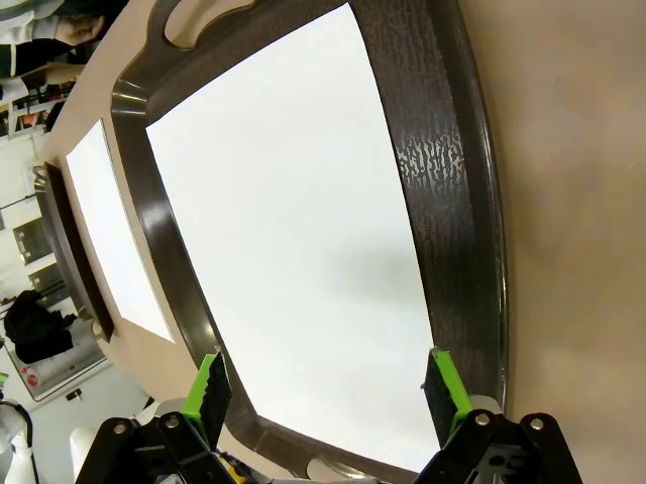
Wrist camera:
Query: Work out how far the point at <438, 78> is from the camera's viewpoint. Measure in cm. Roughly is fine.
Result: 13 centimetres.
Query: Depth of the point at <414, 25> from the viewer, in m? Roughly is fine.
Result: 0.12 metres.
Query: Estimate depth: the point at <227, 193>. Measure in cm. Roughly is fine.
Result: 24 centimetres.
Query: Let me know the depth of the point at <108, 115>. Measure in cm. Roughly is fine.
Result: 33 centimetres.
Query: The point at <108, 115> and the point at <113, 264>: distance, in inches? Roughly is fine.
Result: 10 inches.
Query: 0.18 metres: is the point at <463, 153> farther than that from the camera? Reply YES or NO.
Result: NO.
